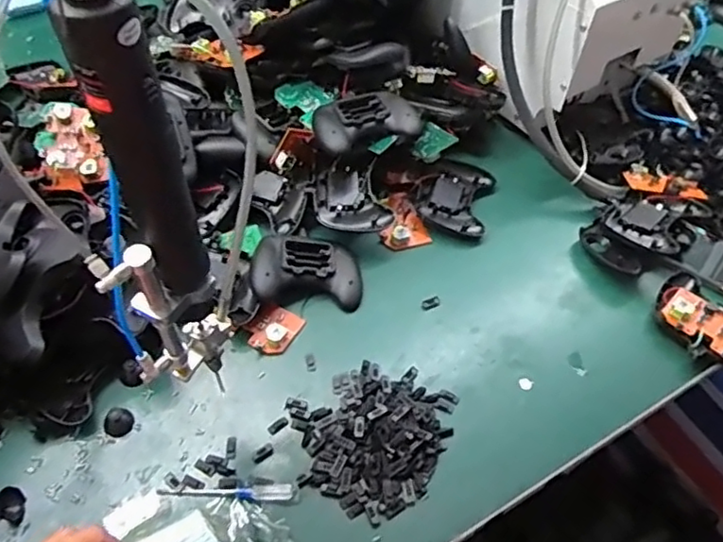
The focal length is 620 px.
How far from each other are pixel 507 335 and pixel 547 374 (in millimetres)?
58

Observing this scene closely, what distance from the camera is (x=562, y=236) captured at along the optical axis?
0.763 meters

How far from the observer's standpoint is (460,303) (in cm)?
67.9

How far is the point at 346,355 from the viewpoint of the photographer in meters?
0.624

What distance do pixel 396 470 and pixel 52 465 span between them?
30.0 cm

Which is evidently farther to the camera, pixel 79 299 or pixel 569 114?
pixel 569 114

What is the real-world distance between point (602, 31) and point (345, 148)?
1.098 ft

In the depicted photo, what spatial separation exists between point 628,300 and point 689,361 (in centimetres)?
9.1

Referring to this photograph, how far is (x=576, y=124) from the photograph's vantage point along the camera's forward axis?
33.82 inches

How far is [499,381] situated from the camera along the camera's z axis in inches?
24.22

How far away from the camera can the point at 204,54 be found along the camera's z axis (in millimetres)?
745

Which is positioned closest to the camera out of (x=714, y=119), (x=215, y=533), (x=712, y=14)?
(x=215, y=533)

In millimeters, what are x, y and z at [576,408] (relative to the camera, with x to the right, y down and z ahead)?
(208, 133, 600)

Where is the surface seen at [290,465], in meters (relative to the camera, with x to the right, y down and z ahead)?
(-0.063, 0.172, 0.547)

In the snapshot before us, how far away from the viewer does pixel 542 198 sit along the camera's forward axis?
80.7cm

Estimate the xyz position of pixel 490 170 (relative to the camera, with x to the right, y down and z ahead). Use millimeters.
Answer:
(173, -134, 827)

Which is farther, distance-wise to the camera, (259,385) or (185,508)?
(259,385)

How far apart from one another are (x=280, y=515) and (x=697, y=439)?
927 mm

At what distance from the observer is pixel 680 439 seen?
45.83 inches

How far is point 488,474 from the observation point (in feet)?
1.818

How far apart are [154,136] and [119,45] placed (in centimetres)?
5.5

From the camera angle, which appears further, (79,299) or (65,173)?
(65,173)

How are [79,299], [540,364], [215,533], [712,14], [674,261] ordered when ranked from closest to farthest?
1. [215,533]
2. [79,299]
3. [540,364]
4. [674,261]
5. [712,14]
